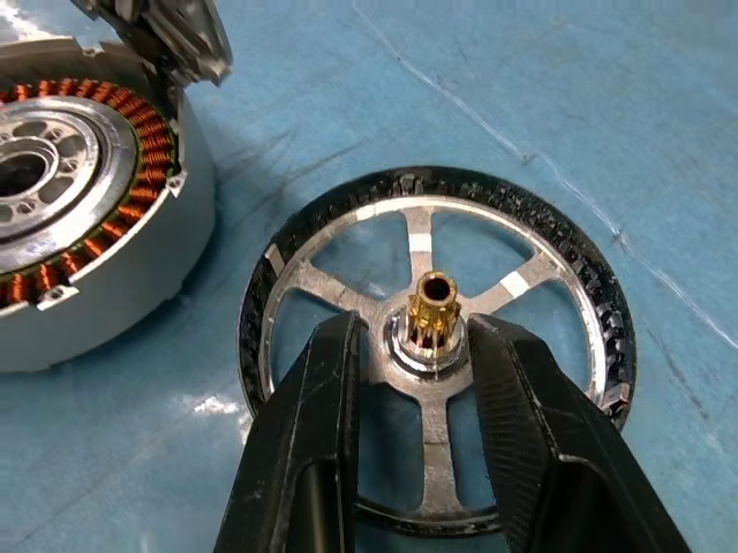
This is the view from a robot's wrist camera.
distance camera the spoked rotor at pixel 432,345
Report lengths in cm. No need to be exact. 10 centimeters.
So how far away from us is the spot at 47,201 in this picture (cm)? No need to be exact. 11 centimeters.
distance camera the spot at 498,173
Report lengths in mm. 144 millimeters.
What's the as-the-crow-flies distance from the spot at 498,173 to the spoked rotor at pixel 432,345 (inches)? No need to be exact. 3 inches.
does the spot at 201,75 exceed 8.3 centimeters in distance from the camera Yes.
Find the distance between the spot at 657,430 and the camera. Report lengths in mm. 104 millimeters.
